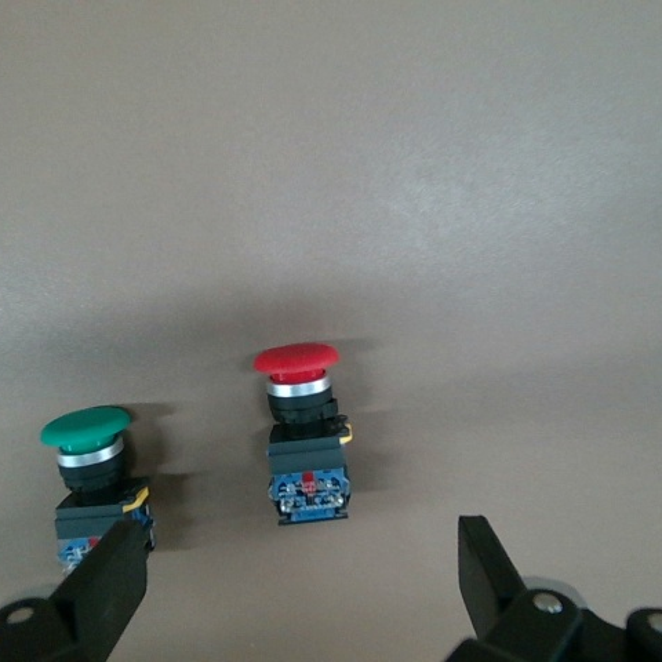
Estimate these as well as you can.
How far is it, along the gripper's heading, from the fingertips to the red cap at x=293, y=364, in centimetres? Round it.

7 cm more.

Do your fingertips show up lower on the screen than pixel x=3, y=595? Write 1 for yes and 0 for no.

0.

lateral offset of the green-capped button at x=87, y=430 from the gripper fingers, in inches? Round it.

Looks like 4 in to the left.

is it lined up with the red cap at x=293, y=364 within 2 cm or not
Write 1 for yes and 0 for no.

0

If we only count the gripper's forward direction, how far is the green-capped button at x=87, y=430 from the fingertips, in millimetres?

The green-capped button at x=87, y=430 is 75 mm ahead.

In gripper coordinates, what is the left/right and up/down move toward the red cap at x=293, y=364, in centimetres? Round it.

Move the gripper 1 cm to the left and 4 cm up.

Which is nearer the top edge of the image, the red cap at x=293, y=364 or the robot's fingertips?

The red cap at x=293, y=364 is nearer the top of the image than the robot's fingertips.

